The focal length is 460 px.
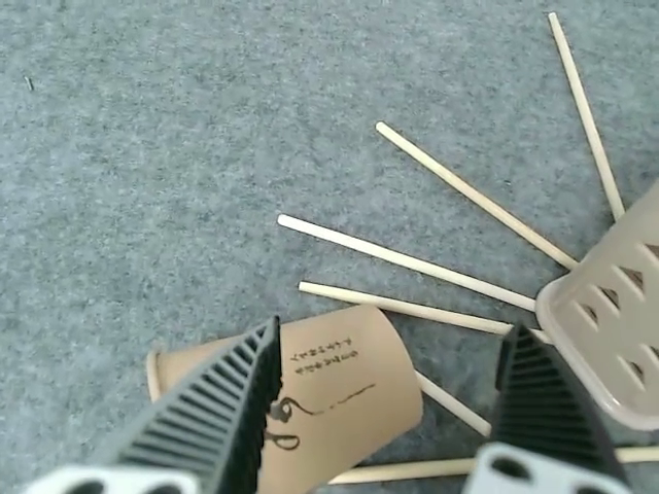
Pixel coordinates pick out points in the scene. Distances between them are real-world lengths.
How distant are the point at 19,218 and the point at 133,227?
0.06 metres

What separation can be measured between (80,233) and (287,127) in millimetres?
118

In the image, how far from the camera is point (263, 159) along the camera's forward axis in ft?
0.81

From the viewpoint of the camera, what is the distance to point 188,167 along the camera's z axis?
0.24 m

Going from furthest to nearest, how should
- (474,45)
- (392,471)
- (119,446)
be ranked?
(474,45) > (392,471) > (119,446)

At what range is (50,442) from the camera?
0.631 ft

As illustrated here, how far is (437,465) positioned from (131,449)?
5.77 inches

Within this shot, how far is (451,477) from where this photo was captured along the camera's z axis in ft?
0.62

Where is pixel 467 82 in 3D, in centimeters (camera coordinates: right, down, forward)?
(8.0, -9.6, 26.8)

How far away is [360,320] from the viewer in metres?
0.17

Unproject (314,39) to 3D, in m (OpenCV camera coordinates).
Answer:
(-0.009, -0.126, 0.280)

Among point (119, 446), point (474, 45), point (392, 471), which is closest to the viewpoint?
point (119, 446)

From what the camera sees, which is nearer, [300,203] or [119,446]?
[119,446]

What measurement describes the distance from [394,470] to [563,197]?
15.9cm

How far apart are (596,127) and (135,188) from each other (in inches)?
9.86

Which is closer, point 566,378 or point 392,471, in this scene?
point 566,378

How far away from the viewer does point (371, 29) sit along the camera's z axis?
284mm

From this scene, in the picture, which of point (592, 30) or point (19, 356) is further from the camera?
point (592, 30)

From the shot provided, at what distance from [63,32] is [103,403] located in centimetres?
21.7

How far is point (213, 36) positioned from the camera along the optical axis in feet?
0.91

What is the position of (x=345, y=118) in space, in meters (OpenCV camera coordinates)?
(0.009, -0.073, 0.257)

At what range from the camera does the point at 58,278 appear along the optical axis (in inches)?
8.60

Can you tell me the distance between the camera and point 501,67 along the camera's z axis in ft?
0.90
